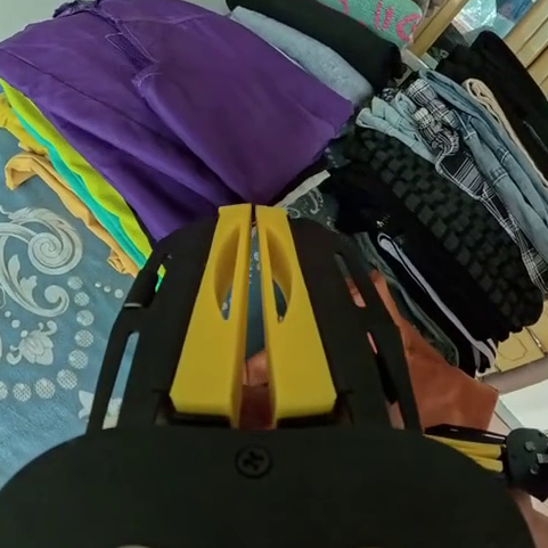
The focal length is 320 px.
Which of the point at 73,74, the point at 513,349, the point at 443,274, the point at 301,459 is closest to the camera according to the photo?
the point at 301,459

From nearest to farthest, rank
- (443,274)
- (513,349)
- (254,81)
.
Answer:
1. (254,81)
2. (443,274)
3. (513,349)

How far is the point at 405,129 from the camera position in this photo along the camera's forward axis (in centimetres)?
48.7

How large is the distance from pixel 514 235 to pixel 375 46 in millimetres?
450

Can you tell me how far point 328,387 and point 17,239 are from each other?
18.13 inches

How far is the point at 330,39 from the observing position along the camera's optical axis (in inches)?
21.85

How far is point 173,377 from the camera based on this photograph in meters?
0.071

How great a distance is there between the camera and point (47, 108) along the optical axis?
255mm

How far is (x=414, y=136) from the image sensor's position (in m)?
0.486

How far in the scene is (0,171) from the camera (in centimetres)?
36.1

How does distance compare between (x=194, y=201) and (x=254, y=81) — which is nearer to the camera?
(x=194, y=201)

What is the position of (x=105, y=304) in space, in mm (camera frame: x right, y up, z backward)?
(-219, -46, -388)

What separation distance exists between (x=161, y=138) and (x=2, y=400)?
1.146 feet

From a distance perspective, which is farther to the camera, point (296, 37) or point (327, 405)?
point (296, 37)

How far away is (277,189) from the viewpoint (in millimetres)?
329

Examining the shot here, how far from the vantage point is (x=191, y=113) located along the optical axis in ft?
0.991

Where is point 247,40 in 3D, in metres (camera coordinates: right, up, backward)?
(-0.039, 0.377, -0.433)

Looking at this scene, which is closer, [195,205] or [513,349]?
[195,205]

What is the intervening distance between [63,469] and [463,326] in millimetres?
679

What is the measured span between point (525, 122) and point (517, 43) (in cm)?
81.9

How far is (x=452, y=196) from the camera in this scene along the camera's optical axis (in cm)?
48.8

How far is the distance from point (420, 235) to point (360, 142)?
207 millimetres

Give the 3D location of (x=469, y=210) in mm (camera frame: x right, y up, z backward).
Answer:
(330, 95, -477)
